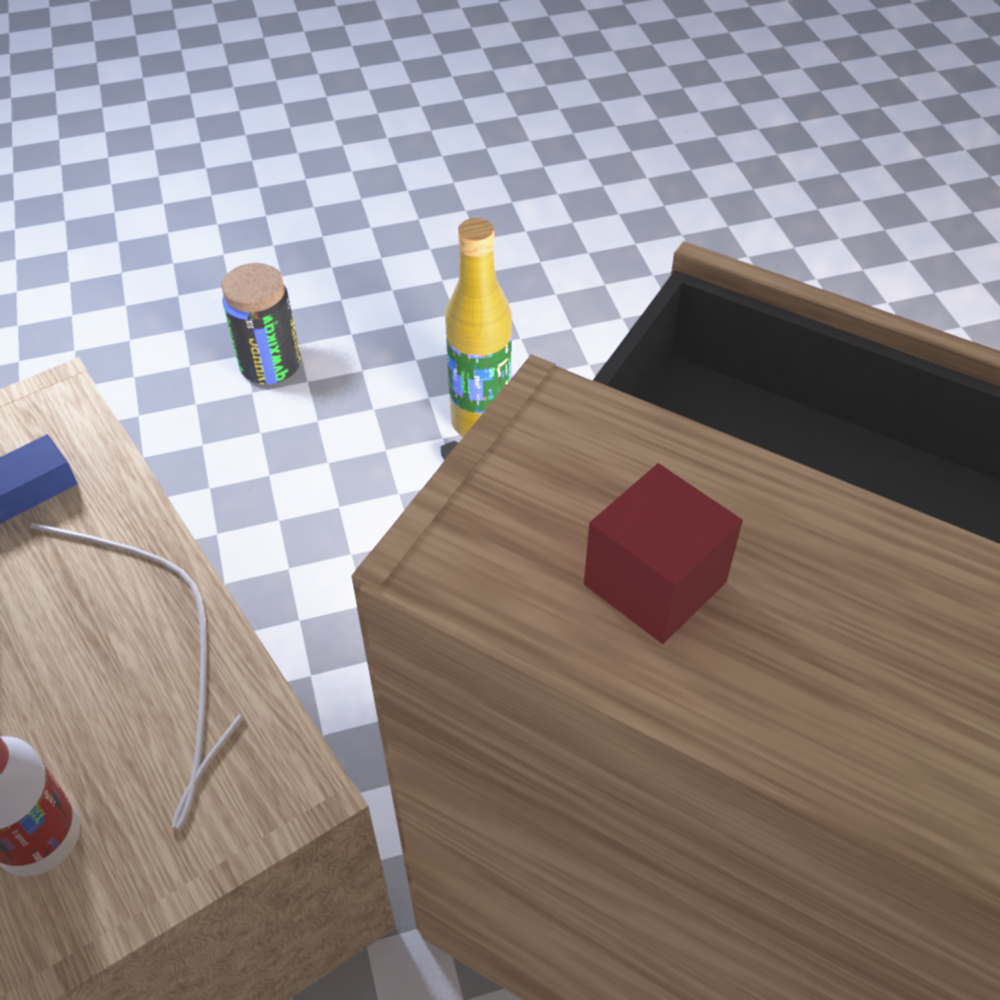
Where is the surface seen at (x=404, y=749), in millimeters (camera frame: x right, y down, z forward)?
(-48, 125, 573)

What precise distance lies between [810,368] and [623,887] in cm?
29.2

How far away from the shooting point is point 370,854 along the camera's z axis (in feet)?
2.311

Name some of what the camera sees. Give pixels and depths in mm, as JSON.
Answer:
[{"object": "jar", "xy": [260, 323], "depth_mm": 1091}, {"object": "bottle", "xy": [476, 328], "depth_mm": 1000}]

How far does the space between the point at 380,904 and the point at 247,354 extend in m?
0.571

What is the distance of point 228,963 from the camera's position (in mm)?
688

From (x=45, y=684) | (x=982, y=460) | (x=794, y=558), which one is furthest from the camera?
(x=45, y=684)

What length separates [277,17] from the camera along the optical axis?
5.302 feet

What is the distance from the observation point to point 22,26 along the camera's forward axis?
1.604 metres

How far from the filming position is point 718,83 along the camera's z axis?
150.4 centimetres

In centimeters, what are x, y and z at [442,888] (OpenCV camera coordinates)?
(-3.5, 23.9, 70.4)

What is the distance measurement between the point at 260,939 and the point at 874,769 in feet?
1.400

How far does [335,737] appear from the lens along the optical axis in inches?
35.96

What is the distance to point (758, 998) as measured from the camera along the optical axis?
0.557 m

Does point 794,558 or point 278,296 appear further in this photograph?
point 278,296

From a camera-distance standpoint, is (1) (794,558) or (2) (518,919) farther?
(2) (518,919)

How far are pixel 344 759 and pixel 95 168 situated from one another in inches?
34.10

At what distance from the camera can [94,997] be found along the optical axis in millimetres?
615
